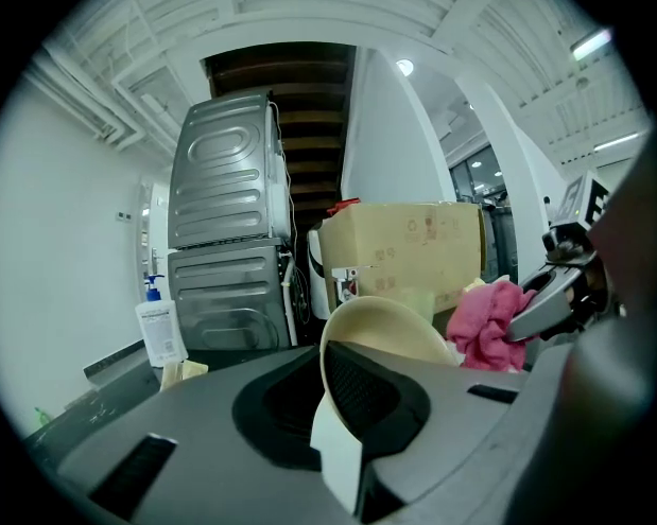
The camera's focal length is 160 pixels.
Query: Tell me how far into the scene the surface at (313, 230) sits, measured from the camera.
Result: ~135.8 centimetres.
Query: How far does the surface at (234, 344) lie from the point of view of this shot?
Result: ~56.7 centimetres.
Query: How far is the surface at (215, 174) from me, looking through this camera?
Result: ~54.1 centimetres.
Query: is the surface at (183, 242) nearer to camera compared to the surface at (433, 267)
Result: Nope.
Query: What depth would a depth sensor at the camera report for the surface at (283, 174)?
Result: ~75.6 centimetres.
